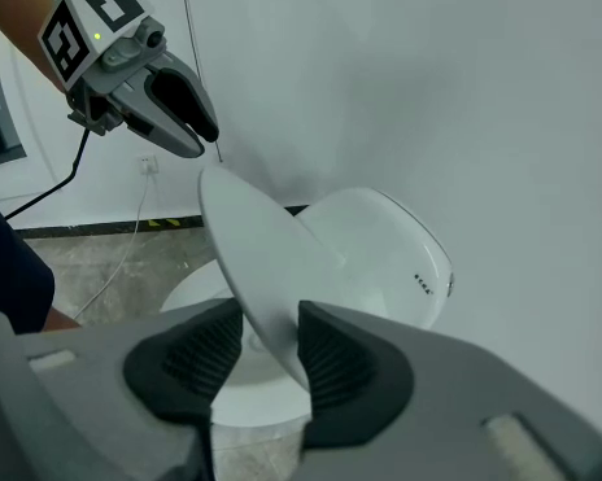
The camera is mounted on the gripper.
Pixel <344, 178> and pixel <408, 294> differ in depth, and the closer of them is pixel <408, 294>.
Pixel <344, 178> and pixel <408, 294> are 73.1 centimetres apart.
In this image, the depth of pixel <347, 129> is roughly 88.7 centimetres.
